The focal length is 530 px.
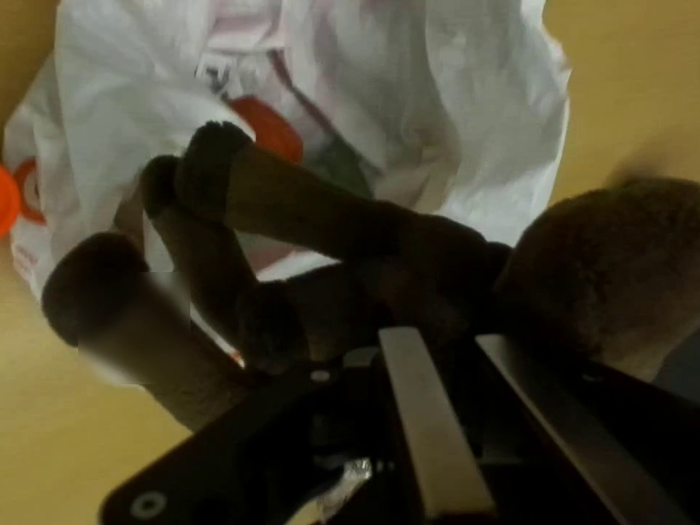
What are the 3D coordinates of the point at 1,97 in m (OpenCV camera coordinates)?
(-0.205, -0.097, 0.304)

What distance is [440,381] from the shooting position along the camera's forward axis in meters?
0.111

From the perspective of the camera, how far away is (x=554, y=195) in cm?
64.2

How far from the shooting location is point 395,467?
3.48 inches

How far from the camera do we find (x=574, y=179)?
2.126ft

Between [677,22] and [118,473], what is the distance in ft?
2.443

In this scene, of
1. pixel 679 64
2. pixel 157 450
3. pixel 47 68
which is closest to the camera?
pixel 47 68

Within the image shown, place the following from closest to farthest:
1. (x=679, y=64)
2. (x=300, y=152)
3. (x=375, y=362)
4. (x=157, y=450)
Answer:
(x=375, y=362) → (x=300, y=152) → (x=157, y=450) → (x=679, y=64)

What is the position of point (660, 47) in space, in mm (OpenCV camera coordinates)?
(339, -235, 606)

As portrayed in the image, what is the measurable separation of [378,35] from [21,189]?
0.272 m

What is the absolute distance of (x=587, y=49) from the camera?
54.6cm

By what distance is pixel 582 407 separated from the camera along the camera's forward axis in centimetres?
10.4

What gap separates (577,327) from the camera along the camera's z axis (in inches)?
5.17

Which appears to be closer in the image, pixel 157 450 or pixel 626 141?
pixel 157 450

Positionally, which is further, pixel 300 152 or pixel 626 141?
pixel 626 141

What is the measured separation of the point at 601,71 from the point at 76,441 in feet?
2.049

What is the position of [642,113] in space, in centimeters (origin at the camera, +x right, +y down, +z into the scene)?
(34.5, -17.7, 65.5)

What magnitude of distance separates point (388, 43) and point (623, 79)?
1.069 ft

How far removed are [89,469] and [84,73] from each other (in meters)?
0.365

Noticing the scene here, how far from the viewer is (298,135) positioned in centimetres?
41.3

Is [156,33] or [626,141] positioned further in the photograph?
[626,141]

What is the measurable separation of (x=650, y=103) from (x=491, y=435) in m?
0.654

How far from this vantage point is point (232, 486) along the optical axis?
0.085 meters
